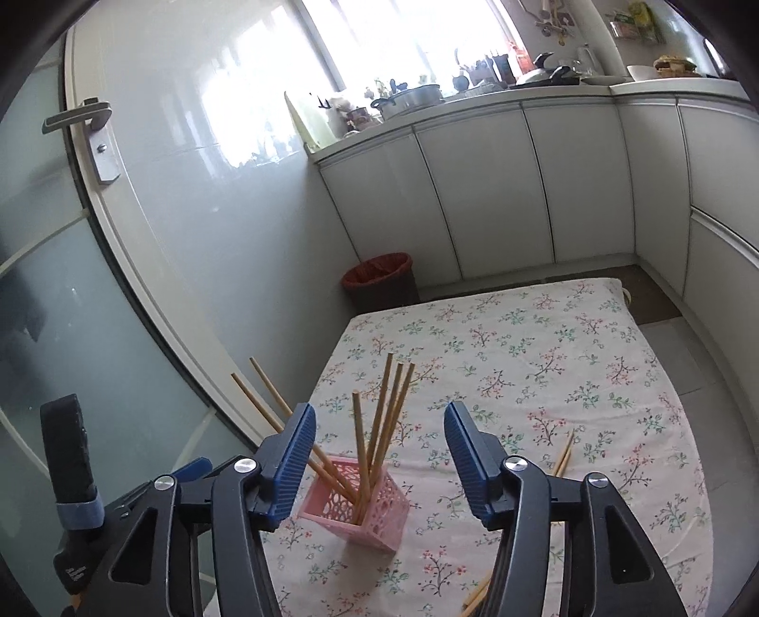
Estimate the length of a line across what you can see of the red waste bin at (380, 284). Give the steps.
True size ≈ 23.8 cm
Edges: (344, 289), (413, 276)
Size in the image = √((413 - 344)² + (289 - 276)²) = 70 px
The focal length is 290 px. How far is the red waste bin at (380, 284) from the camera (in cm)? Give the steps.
Depth = focal length · true size / size in the image = 290 · 23.8 / 70 = 98.6 cm
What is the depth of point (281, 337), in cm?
72.8
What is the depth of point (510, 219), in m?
0.947
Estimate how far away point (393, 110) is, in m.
0.818
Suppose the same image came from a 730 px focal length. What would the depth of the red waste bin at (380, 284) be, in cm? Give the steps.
Depth = focal length · true size / size in the image = 730 · 23.8 / 70 = 248.2 cm
